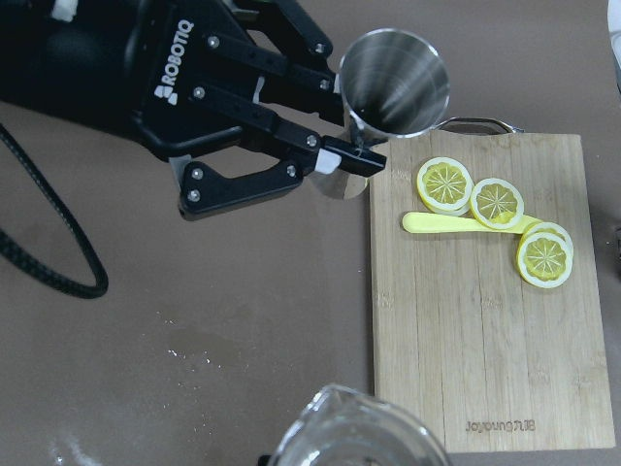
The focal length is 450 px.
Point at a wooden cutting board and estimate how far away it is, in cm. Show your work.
Location: (495, 358)
Edge pixels: (373, 293), (597, 287)
Apparent size = sqrt((597 - 373)**2 + (293 - 287)**2) = 224 px
Physical size ~ 23.9 cm
Depth = focal length * physical size / apparent size = 450 * 23.9 / 224 = 48.0 cm
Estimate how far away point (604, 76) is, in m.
0.540
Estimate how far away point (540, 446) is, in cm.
43.4
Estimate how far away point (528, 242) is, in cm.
46.1
